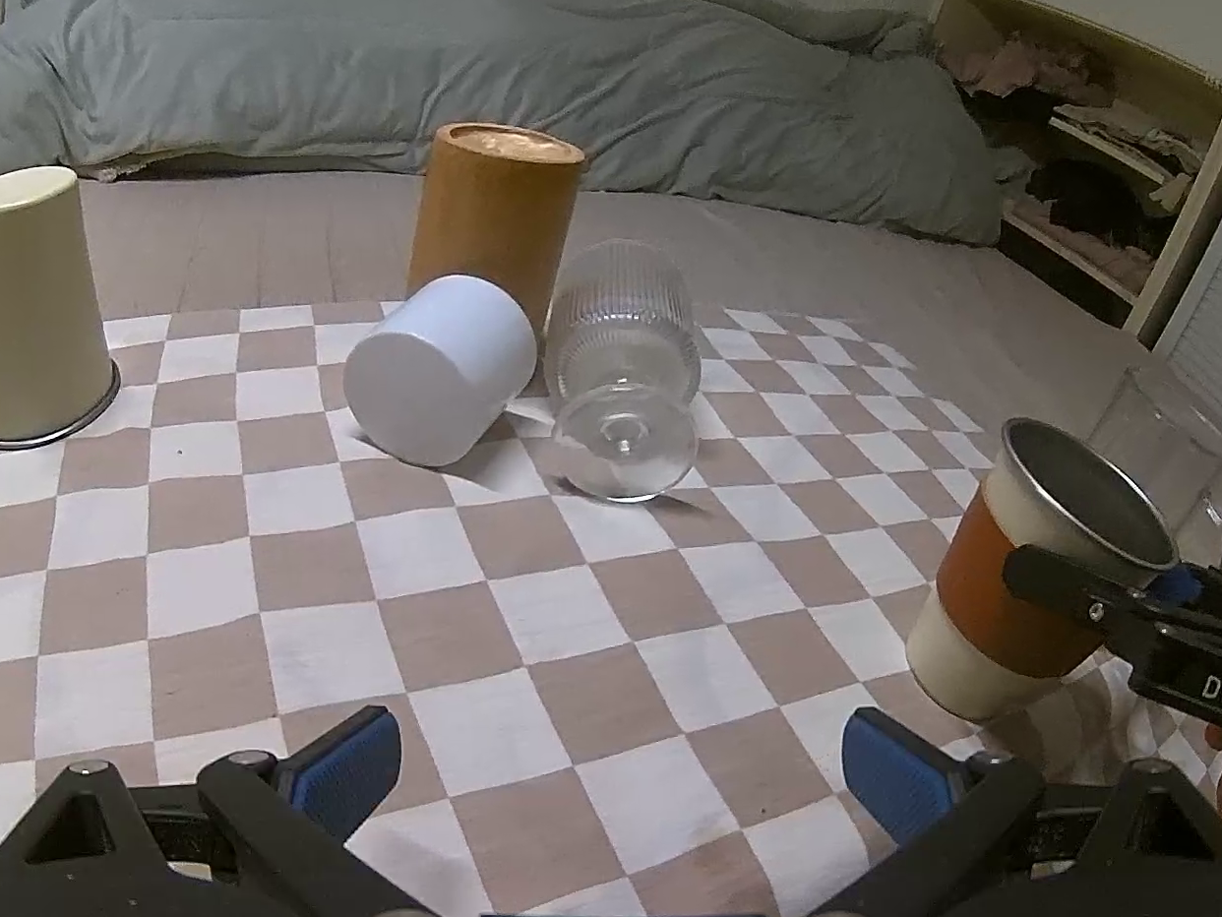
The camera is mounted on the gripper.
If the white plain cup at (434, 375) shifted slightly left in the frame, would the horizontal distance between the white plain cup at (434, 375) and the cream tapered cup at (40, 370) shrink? yes
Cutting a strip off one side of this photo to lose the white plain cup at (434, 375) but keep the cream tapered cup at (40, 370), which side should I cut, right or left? right
